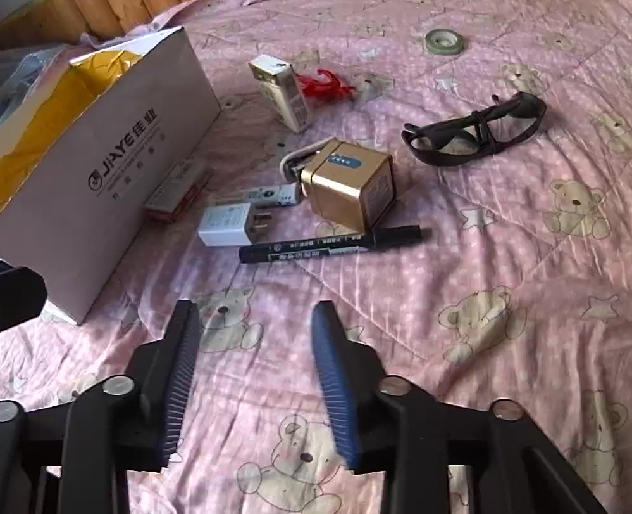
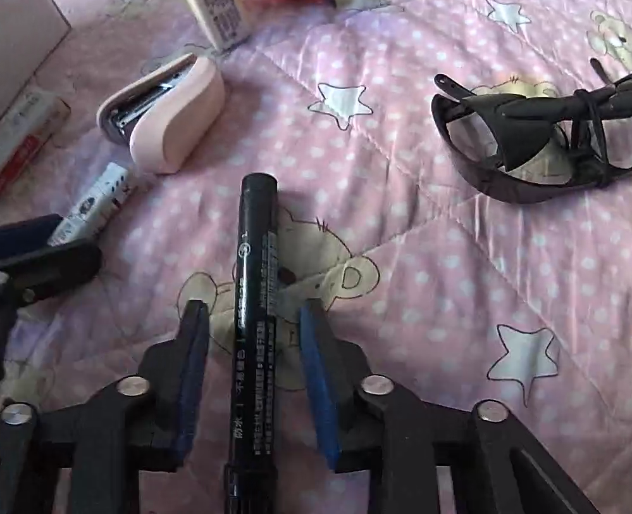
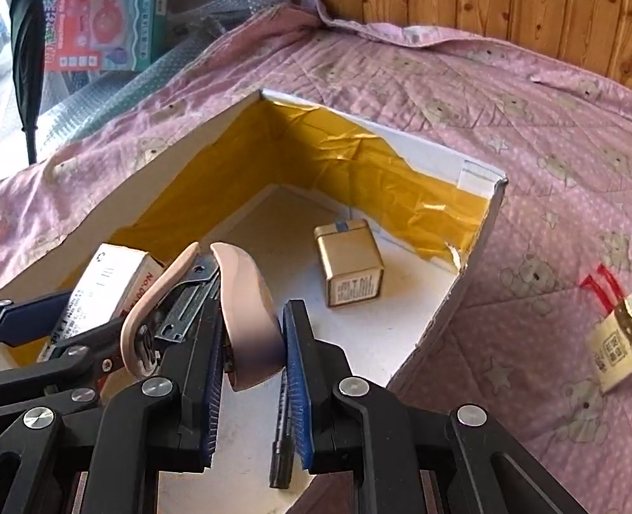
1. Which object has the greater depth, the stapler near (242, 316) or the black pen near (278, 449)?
The black pen.
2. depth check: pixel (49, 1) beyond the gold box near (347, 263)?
Yes.
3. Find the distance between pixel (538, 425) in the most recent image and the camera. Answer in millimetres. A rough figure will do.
Roughly 247 millimeters.
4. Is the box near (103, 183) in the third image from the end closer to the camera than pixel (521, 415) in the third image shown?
No.
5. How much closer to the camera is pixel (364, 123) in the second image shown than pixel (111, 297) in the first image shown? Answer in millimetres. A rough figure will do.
148 millimeters.
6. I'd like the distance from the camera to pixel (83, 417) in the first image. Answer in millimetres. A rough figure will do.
Roughly 64 millimeters.
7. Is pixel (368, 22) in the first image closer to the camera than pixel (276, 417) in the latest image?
No.
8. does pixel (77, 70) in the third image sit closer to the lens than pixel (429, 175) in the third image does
No.
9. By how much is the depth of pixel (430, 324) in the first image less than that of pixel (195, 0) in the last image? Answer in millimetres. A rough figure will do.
349 millimeters.
